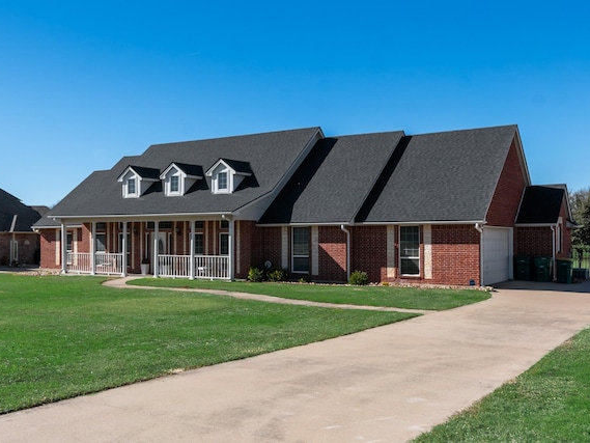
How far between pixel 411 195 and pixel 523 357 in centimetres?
1553

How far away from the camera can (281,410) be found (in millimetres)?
6963

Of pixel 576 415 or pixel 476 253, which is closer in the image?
pixel 576 415

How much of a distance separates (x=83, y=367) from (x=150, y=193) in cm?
2320

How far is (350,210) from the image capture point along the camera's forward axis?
25.2m

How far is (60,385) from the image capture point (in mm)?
7903

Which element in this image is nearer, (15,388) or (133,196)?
(15,388)

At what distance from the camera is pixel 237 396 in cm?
754

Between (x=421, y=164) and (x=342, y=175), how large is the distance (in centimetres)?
368

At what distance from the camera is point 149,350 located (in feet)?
34.2

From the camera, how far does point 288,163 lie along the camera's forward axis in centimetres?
2949

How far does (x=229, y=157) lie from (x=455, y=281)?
47.2 feet

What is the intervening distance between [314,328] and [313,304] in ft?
15.3

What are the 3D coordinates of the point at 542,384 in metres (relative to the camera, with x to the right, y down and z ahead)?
(3.26, 2.14, 7.82)

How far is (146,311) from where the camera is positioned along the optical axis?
15991mm

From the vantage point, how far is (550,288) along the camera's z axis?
22906mm

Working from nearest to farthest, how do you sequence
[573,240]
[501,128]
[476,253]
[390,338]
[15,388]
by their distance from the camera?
[15,388] < [390,338] < [476,253] < [501,128] < [573,240]

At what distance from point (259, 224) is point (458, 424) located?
850 inches

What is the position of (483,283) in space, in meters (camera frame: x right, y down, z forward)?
(7.35, 2.42, 23.15)

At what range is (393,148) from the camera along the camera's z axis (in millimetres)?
28714

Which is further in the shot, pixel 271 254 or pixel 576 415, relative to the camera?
pixel 271 254

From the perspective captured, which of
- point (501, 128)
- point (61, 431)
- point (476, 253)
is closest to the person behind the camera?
point (61, 431)

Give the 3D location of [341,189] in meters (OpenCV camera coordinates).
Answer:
(2.13, -1.46, 27.13)
